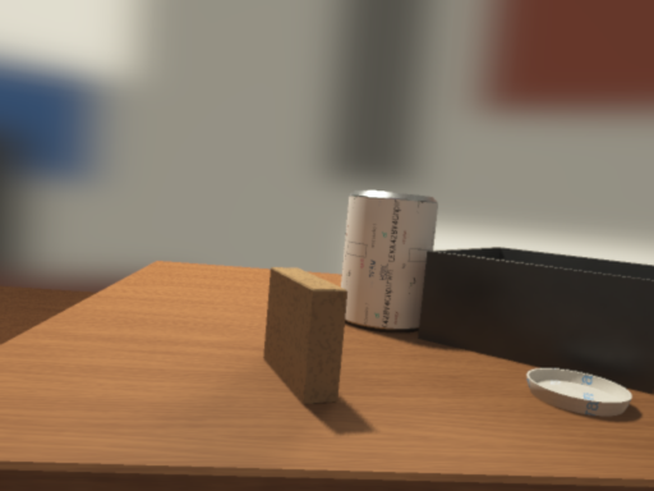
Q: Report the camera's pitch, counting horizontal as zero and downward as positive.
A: 4 deg.
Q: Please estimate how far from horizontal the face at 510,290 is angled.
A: 90 deg.
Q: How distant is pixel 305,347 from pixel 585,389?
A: 17 centimeters.
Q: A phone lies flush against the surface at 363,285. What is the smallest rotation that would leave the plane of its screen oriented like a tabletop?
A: 90 deg.
